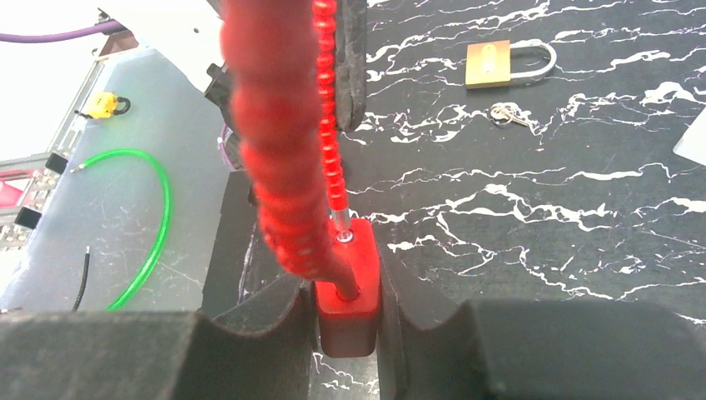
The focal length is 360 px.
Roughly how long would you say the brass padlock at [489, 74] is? approx. 100 millimeters
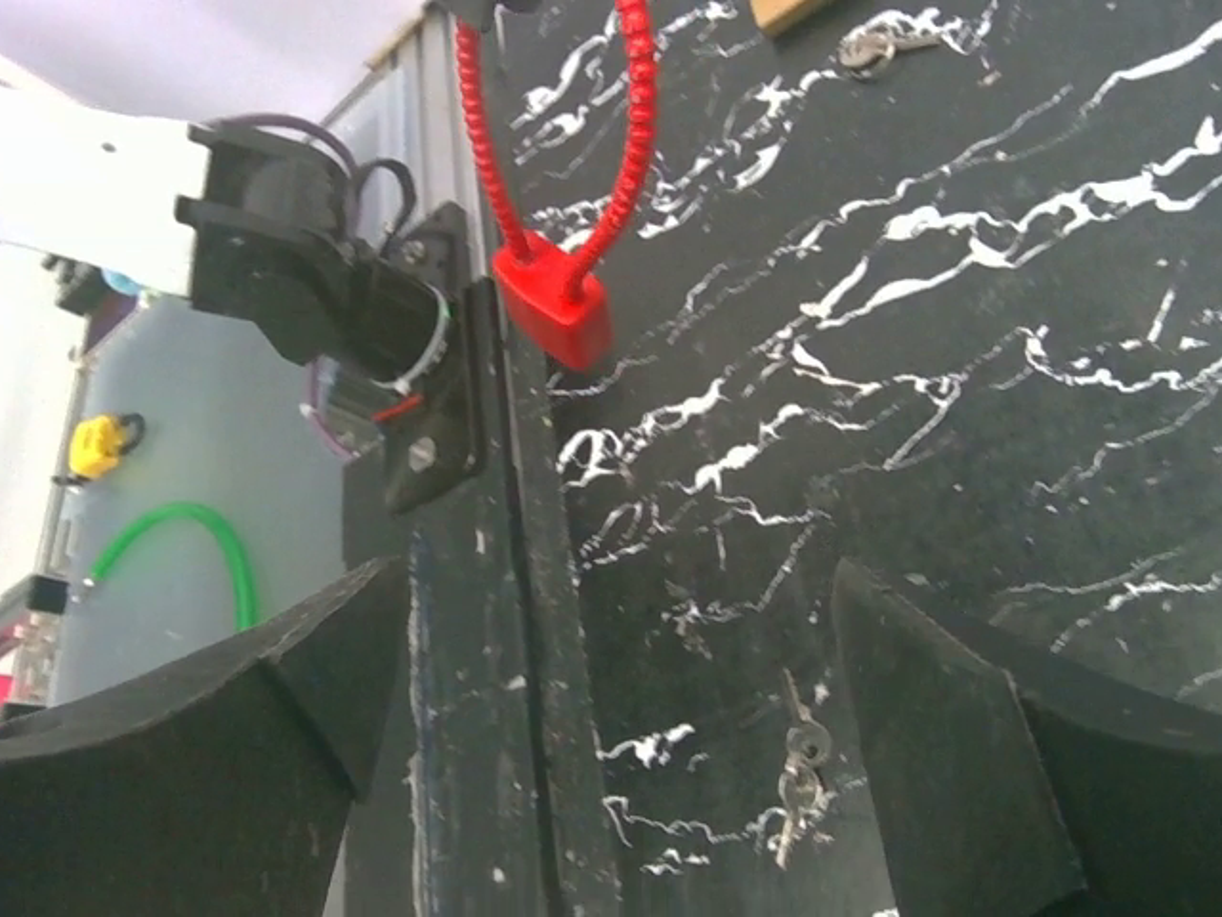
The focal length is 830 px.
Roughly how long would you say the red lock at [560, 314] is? approx. 46 millimeters
